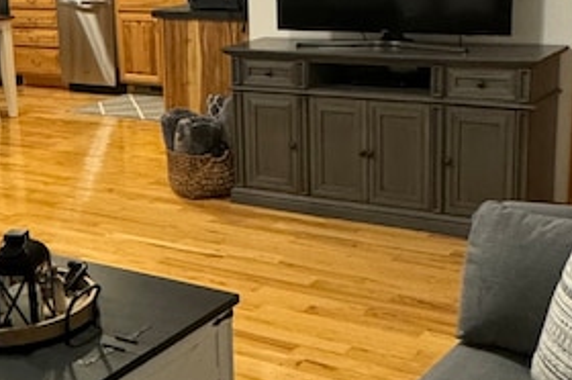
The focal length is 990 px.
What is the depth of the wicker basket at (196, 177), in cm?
497.7
